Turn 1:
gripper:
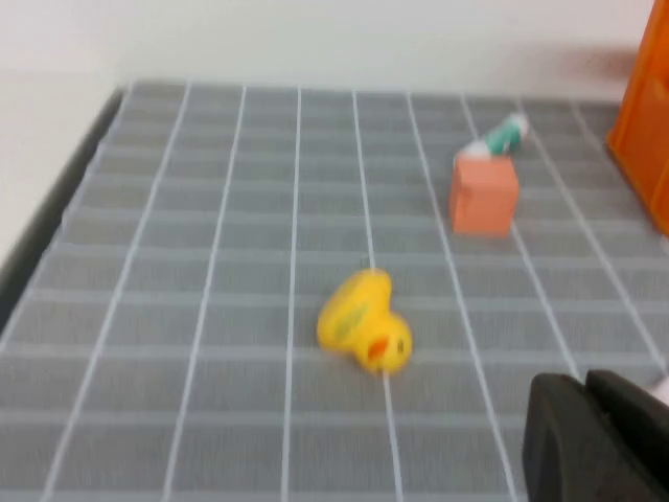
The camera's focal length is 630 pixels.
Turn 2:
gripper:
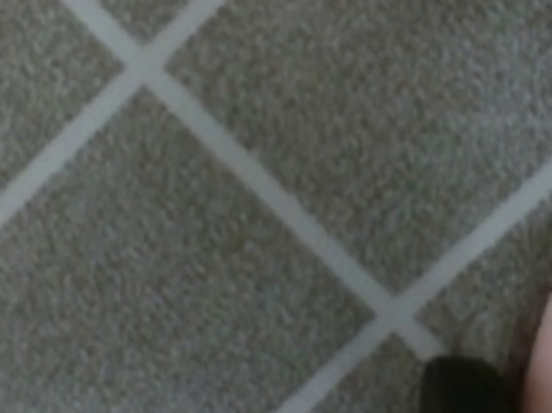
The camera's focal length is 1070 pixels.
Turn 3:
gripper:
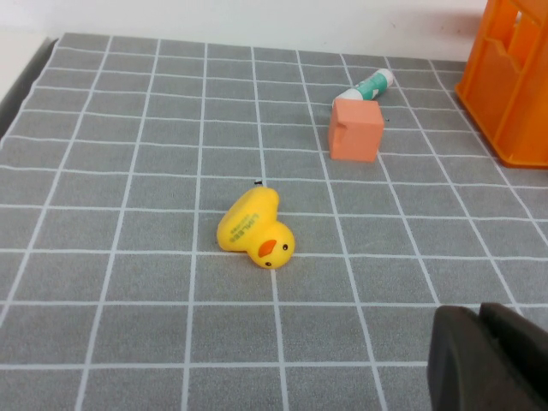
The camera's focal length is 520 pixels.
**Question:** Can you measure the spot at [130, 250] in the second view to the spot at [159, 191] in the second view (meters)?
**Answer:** 0.008 meters

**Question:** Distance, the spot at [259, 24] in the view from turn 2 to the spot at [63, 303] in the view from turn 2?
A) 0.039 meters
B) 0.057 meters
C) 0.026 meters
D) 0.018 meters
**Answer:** A

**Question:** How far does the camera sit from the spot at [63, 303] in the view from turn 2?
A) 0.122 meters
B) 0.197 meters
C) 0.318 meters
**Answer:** A

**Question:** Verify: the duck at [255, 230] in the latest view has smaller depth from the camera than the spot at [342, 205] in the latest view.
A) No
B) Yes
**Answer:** B

